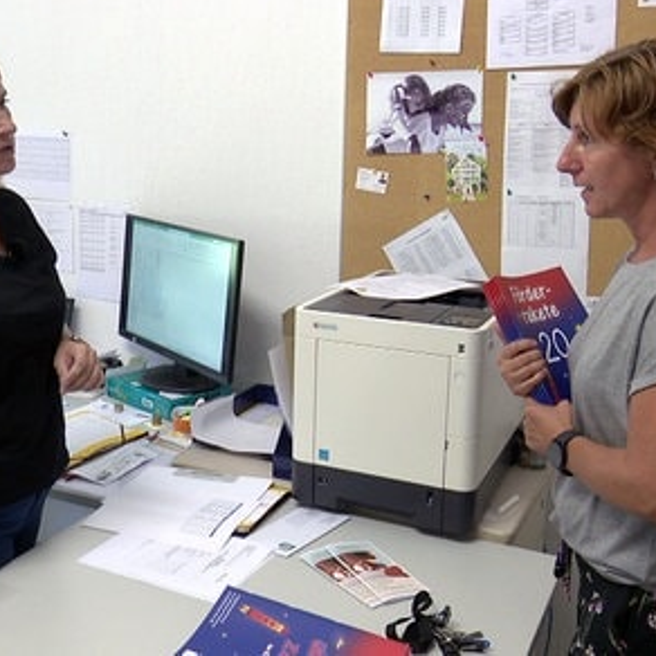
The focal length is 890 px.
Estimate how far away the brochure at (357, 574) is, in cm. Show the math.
Edge pixels: (301, 555), (427, 589)
Real size ~ 22.1 cm
Size in the image = sqrt((427 - 301)**2 + (589 - 555)**2) = 131 px
Distance from the camera = focal length * real size / size in the image = 890 * 22.1 / 131 = 150.1 cm
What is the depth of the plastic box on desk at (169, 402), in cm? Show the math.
Edge pixels: (112, 374), (226, 393)
Real size ~ 30.9 cm
Size in the image = sqrt((226 - 112)**2 + (393 - 374)**2) = 116 px
Distance from the camera = focal length * real size / size in the image = 890 * 30.9 / 116 = 237.1 cm
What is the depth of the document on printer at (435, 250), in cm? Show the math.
Edge pixels: (441, 211), (480, 281)
Real size ~ 20.6 cm
Size in the image = sqrt((480 - 441)**2 + (281 - 211)**2) = 80 px
Distance from the camera = focal length * real size / size in the image = 890 * 20.6 / 80 = 229.2 cm
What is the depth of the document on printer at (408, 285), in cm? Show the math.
Edge pixels: (338, 286), (479, 285)
Real size ~ 30.0 cm
Size in the image = sqrt((479 - 338)**2 + (286 - 285)**2) = 141 px
Distance from the camera = focal length * real size / size in the image = 890 * 30.0 / 141 = 189.4 cm
